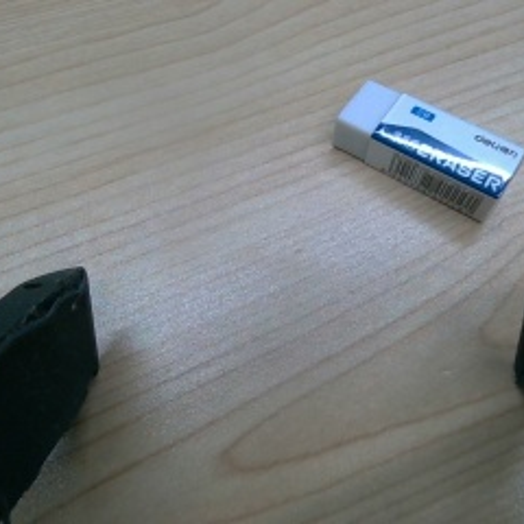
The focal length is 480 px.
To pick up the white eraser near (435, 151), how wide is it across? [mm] 20 millimetres
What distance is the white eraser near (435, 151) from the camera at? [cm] 11.1 centimetres
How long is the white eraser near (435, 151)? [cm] 4.2 centimetres
